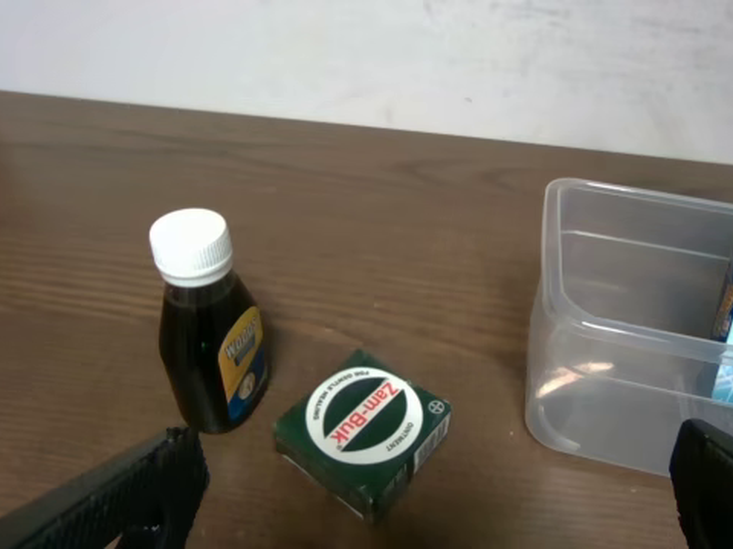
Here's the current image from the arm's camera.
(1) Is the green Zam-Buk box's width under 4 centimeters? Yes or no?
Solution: no
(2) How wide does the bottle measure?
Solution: 4.4 centimeters
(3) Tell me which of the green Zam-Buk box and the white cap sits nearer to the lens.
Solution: the white cap
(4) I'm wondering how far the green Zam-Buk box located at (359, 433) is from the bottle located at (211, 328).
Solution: 8.2 centimeters
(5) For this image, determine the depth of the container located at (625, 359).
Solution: 20.1 centimeters
